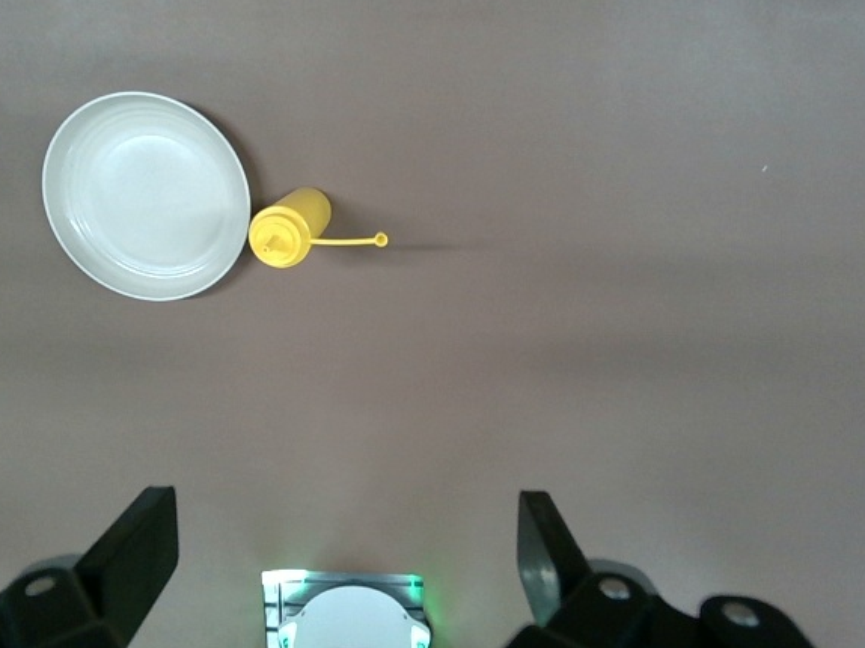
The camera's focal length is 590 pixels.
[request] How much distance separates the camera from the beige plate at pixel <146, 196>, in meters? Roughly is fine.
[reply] Around 0.57 meters
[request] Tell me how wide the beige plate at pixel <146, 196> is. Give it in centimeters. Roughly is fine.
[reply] Around 20 centimeters
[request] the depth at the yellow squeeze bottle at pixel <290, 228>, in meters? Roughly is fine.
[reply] Around 0.43 meters
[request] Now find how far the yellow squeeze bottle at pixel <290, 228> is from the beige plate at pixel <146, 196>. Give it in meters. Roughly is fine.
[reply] Around 0.22 meters
